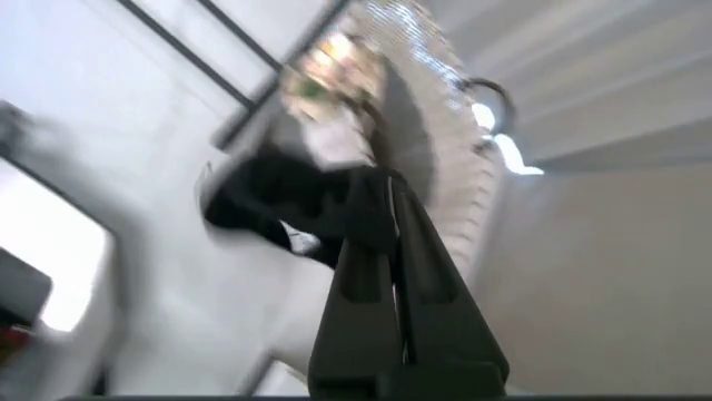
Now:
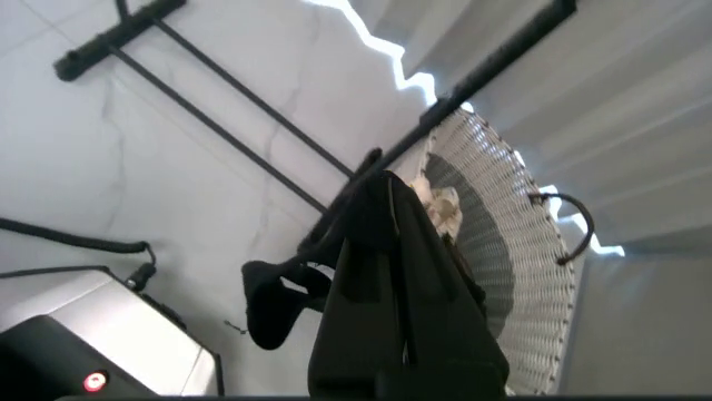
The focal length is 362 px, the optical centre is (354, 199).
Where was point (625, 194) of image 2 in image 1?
[546, 112]
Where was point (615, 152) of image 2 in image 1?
[543, 67]
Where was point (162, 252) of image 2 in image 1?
[46, 131]
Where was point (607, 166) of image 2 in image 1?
[534, 82]
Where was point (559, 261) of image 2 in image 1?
[477, 149]
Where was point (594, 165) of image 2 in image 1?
[522, 81]
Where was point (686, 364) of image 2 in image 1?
[574, 260]
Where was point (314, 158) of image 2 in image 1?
[235, 43]
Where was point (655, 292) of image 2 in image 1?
[559, 203]
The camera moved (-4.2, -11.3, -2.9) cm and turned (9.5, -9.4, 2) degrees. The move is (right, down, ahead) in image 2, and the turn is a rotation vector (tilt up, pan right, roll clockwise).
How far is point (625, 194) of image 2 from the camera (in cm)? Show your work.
Same point in image 1: (546, 112)
Lens distortion: small
With the camera's turn undone = (546, 112) rotated by (-9.5, 9.4, -2) degrees = (620, 160)
Shift in y = 160 - 194 = -34 px
Pixels from centre = 160 - 199 = -39 px
Depth = (focal length · move down - pixels from centre · move ahead) / shift = (362 · (-11.3) - (-39) · (-2.9)) / (-34) = (-4090.6 - 113.1) / (-34) = -4203.7 / (-34) = 123.6 cm
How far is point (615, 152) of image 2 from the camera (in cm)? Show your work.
Same point in image 1: (543, 67)
Lens distortion: small
With the camera's turn undone = (543, 67) rotated by (-9.5, 9.4, -2) degrees = (610, 114)
Shift in y = 114 - 152 = -38 px
Pixels from centre = 114 - 199 = -85 px
Depth = (focal length · move down - pixels from centre · move ahead) / shift = (362 · (-11.3) - (-85) · (-2.9)) / (-38) = (-4090.6 - 246.5) / (-38) = -4337.1 / (-38) = 114.1 cm
